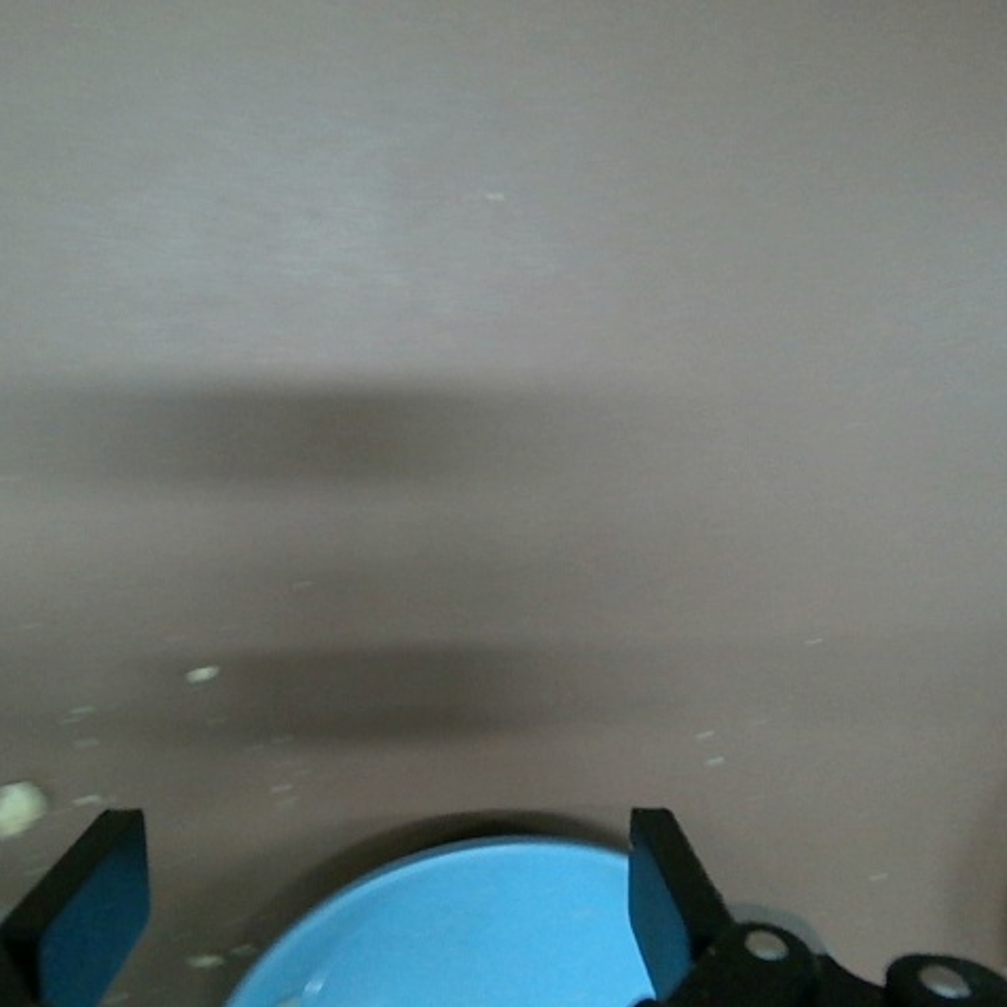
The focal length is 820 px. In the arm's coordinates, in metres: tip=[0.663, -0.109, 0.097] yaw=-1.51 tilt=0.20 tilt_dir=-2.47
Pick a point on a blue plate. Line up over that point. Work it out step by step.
Blue plate: at (485, 925)
Spot straight below the gripper: (373, 631)
Offset right in the picture ≈ 0.034 m
Offset up in the picture ≈ -0.110 m
Picture right, in the arm's axes = (cos(yaw), sin(yaw)) = (cos(-1.51), sin(-1.51)) = (0.061, -0.998)
Picture up, in the arm's axes = (-sin(yaw), cos(yaw)) = (0.998, 0.061)
Move = offset right × picture right + offset up × picture up = 0.034 × (0.061, -0.998) + (-0.110) × (0.998, 0.061) = (-0.108, -0.041) m
Target = tip + move = (0.663, -0.109) + (-0.108, -0.041) = (0.555, -0.150) m
Distance to move = √((-0.108)² + (-0.041)²) = 0.116 m
Lined up already (within 0.02 m)? 0.116 ≥ 0.02, so no
